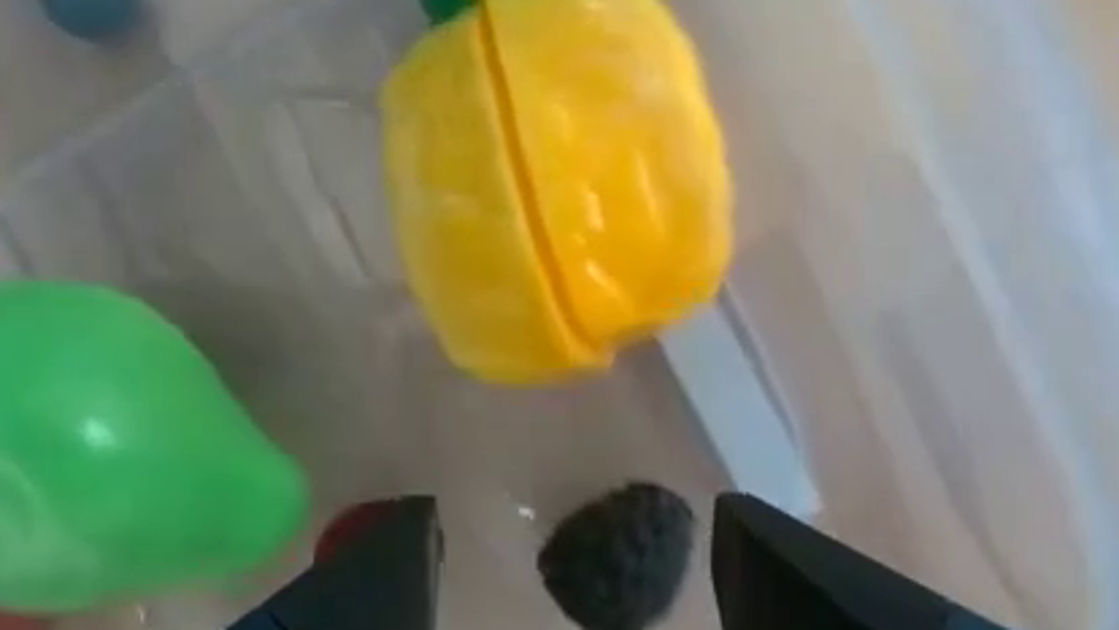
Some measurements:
[INFO] estimated width of the tiny dark berry at (614, 555) (centimetres): 3
[INFO] depth reading for the tiny dark berry at (614, 555) (centimetres): 15
